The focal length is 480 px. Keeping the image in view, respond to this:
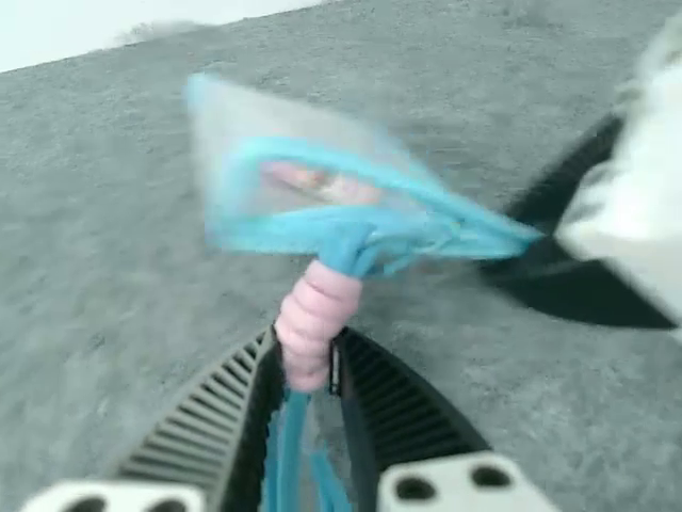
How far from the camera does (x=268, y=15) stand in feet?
1.16

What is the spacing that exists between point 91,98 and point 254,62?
0.11 metres

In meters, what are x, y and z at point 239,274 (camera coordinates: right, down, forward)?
(-0.049, 0.008, 0.236)

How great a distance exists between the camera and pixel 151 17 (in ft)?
1.14

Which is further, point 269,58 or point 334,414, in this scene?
point 269,58

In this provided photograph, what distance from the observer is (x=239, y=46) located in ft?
1.09

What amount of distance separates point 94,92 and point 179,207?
121mm

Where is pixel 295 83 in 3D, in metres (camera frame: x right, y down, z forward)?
(-0.028, -0.112, 0.310)

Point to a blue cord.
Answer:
(287, 448)

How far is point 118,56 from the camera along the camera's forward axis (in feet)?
1.09

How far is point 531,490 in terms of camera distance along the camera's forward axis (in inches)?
2.80

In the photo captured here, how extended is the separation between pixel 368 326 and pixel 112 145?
19.1 centimetres

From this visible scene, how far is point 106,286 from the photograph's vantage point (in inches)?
9.28

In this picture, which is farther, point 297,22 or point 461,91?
point 297,22

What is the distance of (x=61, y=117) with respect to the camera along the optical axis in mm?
302

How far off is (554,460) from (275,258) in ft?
0.49

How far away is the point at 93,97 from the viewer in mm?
310

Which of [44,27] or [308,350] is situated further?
[44,27]
